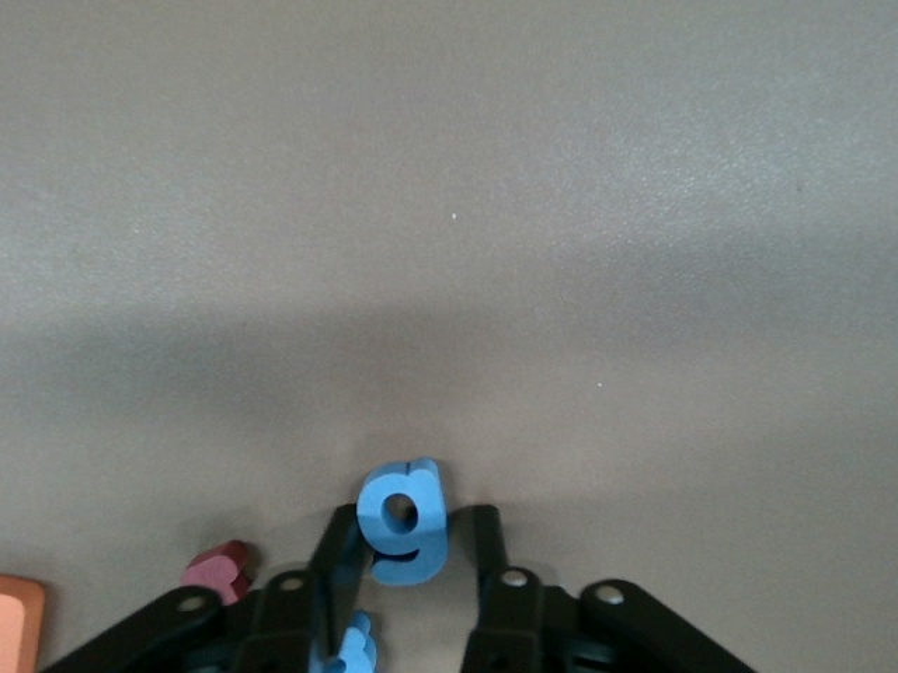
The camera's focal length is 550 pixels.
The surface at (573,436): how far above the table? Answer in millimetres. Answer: 0
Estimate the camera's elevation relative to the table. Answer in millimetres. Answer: 151
